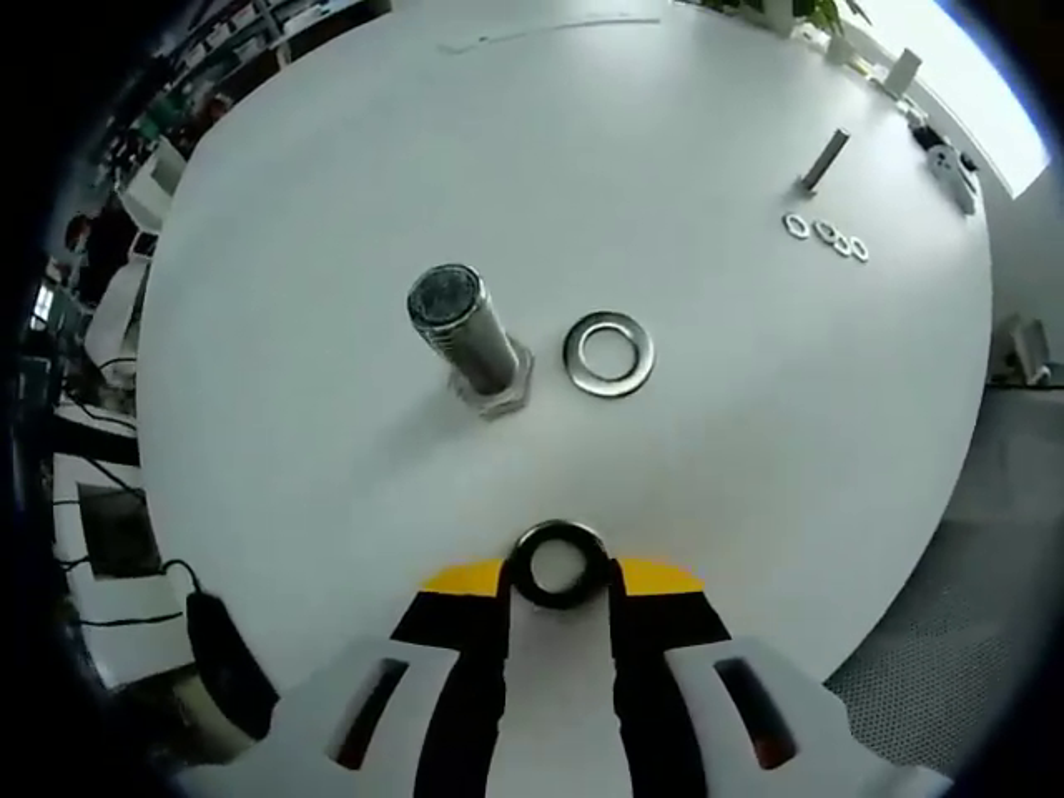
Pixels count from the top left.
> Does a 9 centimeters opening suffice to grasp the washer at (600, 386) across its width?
Yes
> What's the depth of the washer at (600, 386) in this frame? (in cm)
13.9 centimeters
